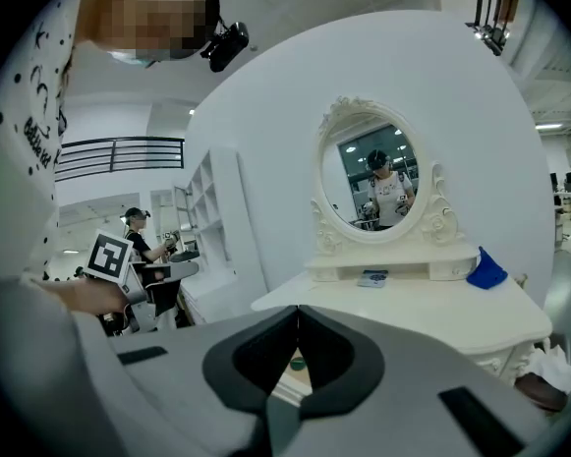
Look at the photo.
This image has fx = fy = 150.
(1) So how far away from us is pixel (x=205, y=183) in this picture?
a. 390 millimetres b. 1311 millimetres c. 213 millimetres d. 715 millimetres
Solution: b
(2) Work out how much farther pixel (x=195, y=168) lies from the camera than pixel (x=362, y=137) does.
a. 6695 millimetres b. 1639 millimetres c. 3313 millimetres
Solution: b
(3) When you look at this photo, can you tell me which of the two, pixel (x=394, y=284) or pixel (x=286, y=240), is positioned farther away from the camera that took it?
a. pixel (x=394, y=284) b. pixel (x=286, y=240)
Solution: b
